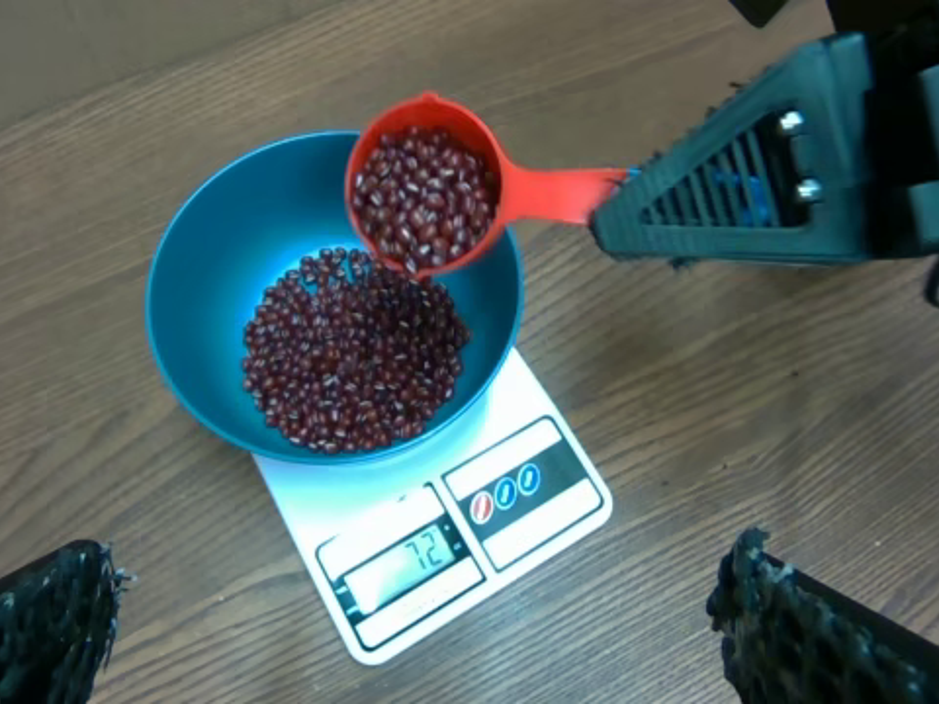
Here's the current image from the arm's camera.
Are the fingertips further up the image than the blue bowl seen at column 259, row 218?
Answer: no
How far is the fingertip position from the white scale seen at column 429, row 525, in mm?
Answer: roughly 231 millimetres
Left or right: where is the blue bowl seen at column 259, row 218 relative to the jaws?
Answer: left
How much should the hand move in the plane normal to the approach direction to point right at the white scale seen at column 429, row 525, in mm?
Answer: 3 millimetres right, 147 millimetres down
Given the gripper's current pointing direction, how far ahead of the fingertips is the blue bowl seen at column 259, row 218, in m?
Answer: roughly 0.258 metres
